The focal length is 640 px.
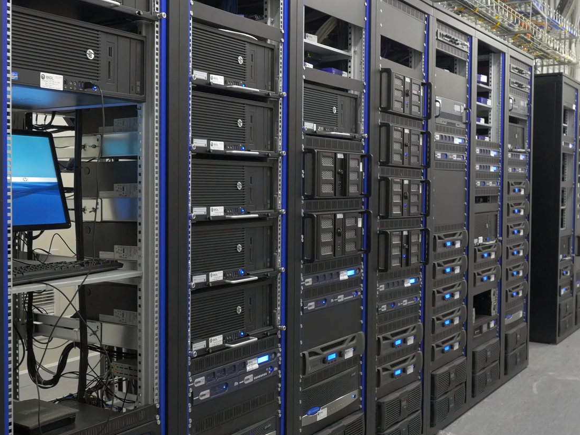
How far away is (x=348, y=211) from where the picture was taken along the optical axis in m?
2.84

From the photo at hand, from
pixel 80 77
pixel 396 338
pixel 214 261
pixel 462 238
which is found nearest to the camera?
pixel 80 77

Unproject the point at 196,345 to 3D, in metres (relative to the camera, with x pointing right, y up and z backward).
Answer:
(-0.30, -0.41, -2.02)

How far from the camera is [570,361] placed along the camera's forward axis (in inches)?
206

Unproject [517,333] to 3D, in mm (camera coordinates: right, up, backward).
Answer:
(1693, -866, -4858)

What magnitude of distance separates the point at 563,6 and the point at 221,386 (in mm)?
6406

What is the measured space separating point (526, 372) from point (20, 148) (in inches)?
166

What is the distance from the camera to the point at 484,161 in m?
4.23

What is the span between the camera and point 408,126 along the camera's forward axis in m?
3.30

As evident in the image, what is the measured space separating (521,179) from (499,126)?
2.06 ft

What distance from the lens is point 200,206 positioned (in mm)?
2055

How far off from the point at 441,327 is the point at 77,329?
7.38 feet

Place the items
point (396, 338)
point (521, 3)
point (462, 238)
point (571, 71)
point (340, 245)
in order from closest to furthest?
point (340, 245) < point (396, 338) < point (462, 238) < point (521, 3) < point (571, 71)

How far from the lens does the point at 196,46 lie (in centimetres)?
199

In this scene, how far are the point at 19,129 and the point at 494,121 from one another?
3371 mm

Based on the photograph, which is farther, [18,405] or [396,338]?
[396,338]

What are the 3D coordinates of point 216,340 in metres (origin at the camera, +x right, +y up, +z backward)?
(-0.24, -0.41, -2.11)

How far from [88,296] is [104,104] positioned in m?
0.64

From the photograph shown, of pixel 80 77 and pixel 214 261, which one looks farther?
pixel 214 261

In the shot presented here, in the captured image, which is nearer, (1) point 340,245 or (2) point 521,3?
(1) point 340,245

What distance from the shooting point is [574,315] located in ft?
20.8

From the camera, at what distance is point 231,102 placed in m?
2.16

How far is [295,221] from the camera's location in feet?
8.26
